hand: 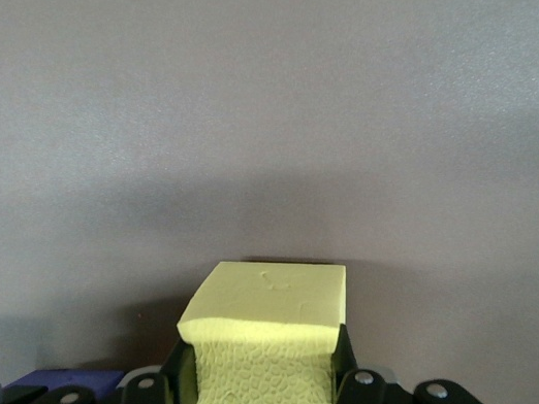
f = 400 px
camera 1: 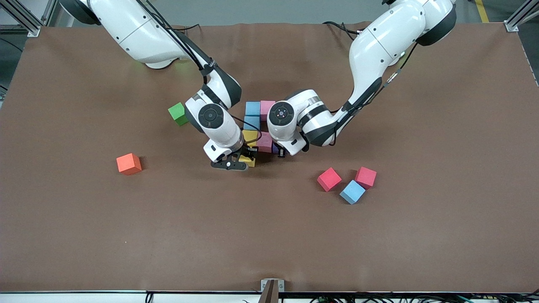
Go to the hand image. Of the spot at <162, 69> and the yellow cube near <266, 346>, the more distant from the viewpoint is the spot at <162, 69>.
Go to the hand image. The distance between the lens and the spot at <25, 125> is 8.7 inches.
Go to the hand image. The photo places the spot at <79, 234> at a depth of 8.8 inches.
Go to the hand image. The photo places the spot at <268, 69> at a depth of 7.5 inches.
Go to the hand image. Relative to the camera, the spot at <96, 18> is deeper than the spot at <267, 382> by 2.8 inches.
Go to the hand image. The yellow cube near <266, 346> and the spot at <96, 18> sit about 7.1 inches from each other.
